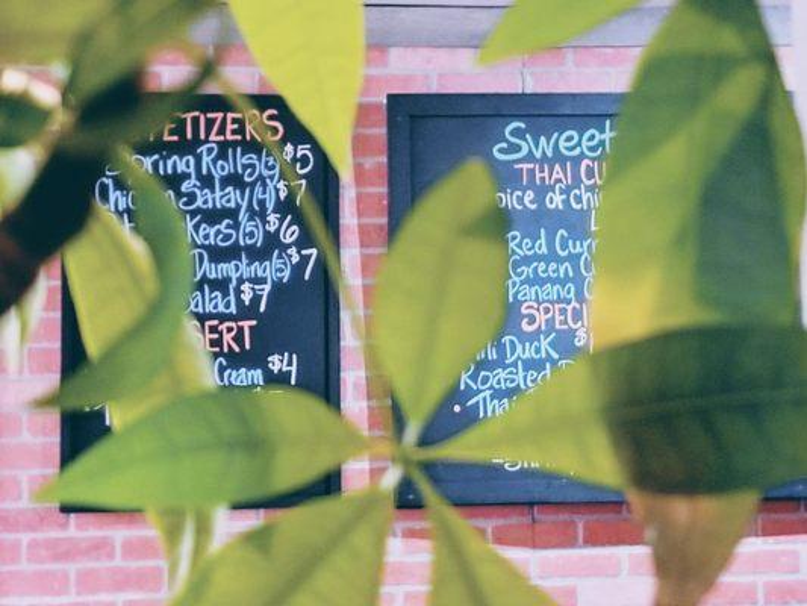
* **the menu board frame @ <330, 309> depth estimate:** 3.59 m
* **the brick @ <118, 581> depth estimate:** 3.50 m
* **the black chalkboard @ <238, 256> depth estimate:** 3.59 m
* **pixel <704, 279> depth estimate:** 1.41 m
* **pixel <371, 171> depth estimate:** 3.61 m
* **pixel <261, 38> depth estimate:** 1.44 m
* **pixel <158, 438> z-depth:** 1.41 m
